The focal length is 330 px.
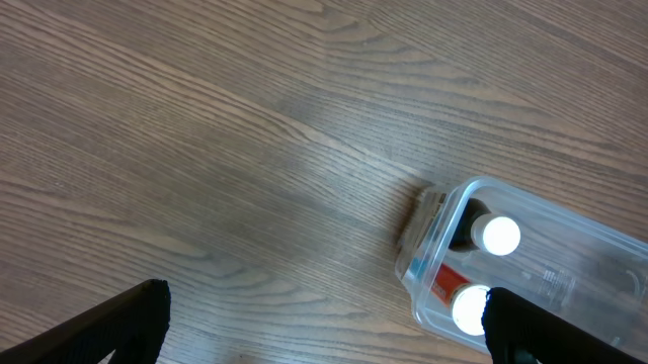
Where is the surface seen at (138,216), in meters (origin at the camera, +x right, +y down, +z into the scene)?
(-0.190, 0.034, 0.332)

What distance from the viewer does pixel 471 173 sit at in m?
0.363

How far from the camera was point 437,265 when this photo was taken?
26.1cm

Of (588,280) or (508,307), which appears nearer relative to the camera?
(508,307)

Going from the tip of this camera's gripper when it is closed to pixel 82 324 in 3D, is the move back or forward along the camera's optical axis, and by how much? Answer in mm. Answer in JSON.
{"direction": "back", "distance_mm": 30}

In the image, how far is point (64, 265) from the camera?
1.072 feet

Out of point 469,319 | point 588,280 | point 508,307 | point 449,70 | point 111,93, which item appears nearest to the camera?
point 508,307

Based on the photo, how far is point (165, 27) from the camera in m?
0.327

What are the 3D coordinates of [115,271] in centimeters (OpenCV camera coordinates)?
(-21.3, 9.0, 33.2)

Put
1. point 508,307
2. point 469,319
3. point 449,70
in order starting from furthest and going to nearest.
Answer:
point 449,70, point 469,319, point 508,307

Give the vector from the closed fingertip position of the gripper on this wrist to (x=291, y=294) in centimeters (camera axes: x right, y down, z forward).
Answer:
(-3.6, 8.5, 25.4)

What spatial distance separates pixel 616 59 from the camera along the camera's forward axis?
0.373 metres

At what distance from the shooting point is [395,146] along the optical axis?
35.3cm

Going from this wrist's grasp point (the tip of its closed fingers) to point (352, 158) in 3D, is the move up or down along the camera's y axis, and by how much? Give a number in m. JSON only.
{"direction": "up", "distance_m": 0.060}

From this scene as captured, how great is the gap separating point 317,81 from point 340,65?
0.030 metres

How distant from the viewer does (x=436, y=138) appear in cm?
35.7

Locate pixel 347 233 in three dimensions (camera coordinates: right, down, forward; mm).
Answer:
(24, 54, 352)

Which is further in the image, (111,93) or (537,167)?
(537,167)

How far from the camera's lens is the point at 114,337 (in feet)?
0.234

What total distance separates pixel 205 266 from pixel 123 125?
16.4cm

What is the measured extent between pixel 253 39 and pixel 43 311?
34.7 centimetres

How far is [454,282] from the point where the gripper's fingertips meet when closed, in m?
0.184

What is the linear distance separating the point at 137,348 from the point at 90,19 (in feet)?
1.189

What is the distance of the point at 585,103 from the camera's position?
37.2 centimetres

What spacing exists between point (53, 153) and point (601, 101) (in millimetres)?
592

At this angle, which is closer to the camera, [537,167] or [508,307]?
[508,307]

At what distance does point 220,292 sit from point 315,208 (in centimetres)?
13.3
